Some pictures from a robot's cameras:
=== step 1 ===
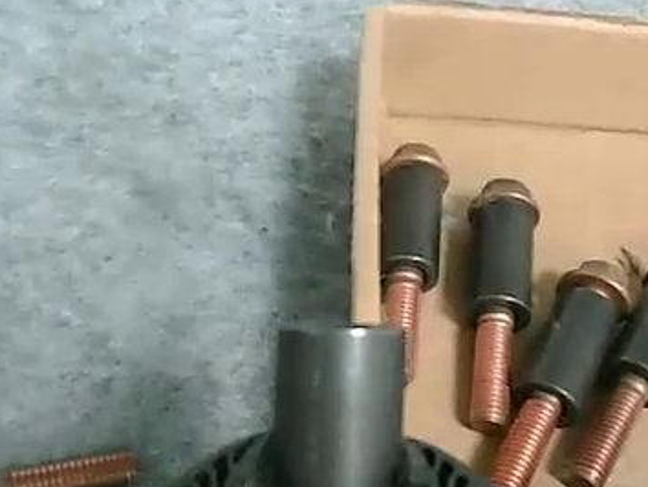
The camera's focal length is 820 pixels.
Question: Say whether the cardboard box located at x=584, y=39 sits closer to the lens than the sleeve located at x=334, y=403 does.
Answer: Nope

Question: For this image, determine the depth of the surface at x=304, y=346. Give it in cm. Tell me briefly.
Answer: 11 cm from the camera.

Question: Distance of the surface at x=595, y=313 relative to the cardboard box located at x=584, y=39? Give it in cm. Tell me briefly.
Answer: About 9 cm.

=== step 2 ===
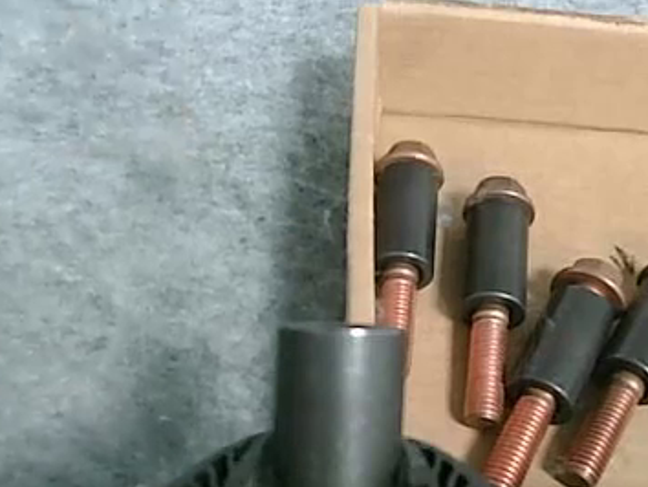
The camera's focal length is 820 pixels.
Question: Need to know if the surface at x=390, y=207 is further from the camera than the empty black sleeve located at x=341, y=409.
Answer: Yep

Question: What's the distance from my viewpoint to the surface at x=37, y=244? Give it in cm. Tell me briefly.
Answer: 23 cm from the camera.

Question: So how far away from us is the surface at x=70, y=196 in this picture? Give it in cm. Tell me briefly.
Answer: Around 24 cm.

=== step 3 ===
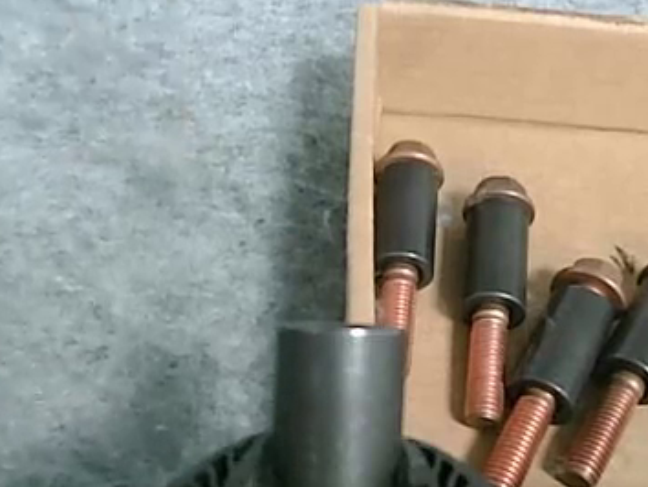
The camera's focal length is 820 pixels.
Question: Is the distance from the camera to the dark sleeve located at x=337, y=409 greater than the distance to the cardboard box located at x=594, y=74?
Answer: Nope

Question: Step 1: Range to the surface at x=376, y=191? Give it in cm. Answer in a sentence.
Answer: It's 20 cm away.

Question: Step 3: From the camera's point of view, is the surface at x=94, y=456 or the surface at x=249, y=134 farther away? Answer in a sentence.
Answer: It's the surface at x=249, y=134.

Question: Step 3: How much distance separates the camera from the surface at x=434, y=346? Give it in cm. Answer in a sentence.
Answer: I'd estimate 21 cm.

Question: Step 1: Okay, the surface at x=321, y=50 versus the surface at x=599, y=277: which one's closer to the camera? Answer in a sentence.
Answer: It looks like the surface at x=599, y=277 is nearer.

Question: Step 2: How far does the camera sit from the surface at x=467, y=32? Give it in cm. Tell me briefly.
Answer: 25 cm.

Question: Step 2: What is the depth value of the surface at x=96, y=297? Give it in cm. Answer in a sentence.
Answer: I'd estimate 22 cm.

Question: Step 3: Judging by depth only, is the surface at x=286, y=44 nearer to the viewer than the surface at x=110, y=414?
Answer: Nope

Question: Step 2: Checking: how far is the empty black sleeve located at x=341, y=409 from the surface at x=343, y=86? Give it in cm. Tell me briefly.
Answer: About 18 cm, straight-line.

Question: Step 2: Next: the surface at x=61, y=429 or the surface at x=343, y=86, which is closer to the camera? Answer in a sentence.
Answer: The surface at x=61, y=429 sits closer.

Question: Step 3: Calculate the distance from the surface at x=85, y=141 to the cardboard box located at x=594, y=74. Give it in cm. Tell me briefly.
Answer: Around 16 cm.

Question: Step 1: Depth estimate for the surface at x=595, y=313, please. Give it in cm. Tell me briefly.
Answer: Around 21 cm.

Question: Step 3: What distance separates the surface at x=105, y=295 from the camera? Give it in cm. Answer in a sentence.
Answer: The camera is 22 cm from the surface at x=105, y=295.

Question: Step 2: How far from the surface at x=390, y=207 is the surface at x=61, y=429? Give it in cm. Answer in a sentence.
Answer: I get 10 cm.

